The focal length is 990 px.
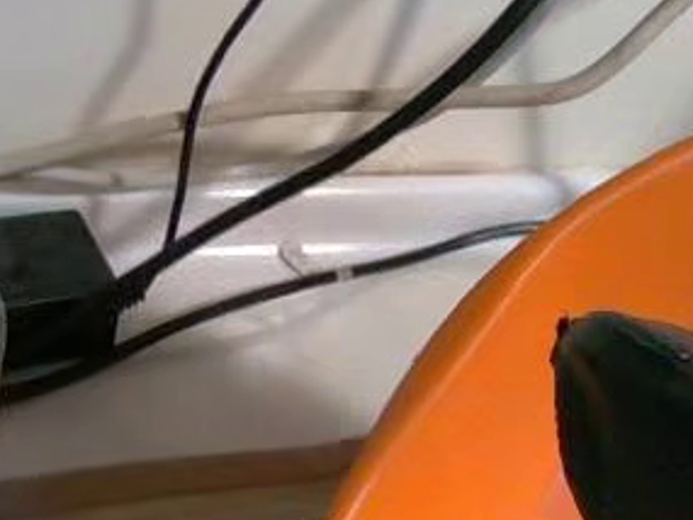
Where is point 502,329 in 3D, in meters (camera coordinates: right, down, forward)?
(0.027, 0.012, 0.178)

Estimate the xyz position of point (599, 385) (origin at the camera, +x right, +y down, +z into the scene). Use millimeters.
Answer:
(23, 12, 95)

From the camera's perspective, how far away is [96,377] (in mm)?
357

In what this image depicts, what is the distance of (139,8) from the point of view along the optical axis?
360mm

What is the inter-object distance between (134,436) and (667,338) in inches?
10.69

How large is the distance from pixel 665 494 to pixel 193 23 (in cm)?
32.0

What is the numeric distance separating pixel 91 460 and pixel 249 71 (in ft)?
0.551

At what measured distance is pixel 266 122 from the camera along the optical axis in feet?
1.368

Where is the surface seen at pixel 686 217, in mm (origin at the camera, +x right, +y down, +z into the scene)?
(61, -8, 191)

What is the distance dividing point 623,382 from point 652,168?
99 mm

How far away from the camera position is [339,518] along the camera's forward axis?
162mm

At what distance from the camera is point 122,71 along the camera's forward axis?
14.62 inches

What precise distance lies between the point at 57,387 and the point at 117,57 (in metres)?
0.128

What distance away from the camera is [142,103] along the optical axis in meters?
0.383

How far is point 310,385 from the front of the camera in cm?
38.1

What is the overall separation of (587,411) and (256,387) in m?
0.283

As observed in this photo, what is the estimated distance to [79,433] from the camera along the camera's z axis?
331 mm

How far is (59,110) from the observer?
0.371m
